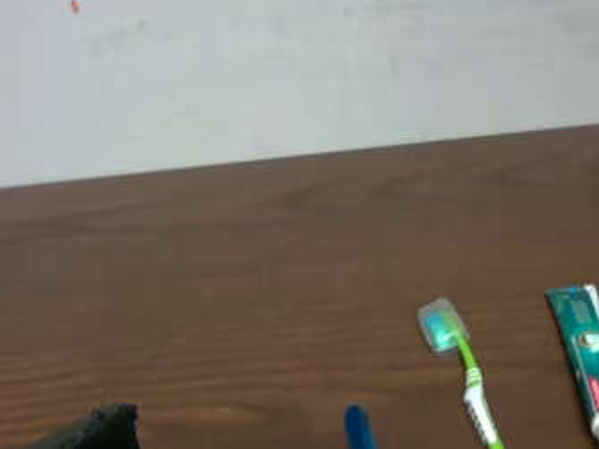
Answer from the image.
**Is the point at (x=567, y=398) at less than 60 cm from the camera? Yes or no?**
Yes

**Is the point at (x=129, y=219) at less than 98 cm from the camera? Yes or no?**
Yes

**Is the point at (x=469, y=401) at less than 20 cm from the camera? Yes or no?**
No

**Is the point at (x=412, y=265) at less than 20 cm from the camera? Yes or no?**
No

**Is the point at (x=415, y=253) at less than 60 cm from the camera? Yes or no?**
Yes

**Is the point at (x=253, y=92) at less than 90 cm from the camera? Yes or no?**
Yes

